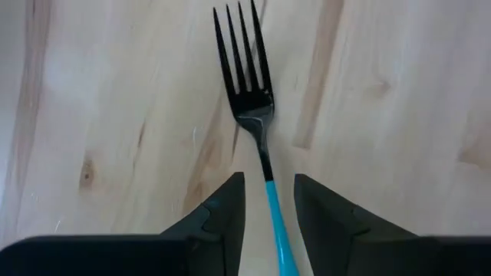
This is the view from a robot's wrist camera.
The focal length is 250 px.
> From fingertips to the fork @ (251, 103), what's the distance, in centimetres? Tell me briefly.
About 5.2 cm.
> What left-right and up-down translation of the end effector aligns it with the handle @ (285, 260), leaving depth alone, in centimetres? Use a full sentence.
The offset is 1.2 cm to the right and 6.1 cm down.
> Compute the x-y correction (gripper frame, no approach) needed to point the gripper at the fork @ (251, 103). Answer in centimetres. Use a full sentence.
It's 0.8 cm to the left and 2.7 cm up in the gripper's frame.
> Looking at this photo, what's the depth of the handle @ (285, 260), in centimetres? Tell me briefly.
14.6 cm, roughly.
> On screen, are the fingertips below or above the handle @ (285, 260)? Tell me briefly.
The fingertips appear above the handle @ (285, 260) in the photo.
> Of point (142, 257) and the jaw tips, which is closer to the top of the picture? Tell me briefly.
The jaw tips are nearer the top of the picture than point (142, 257).
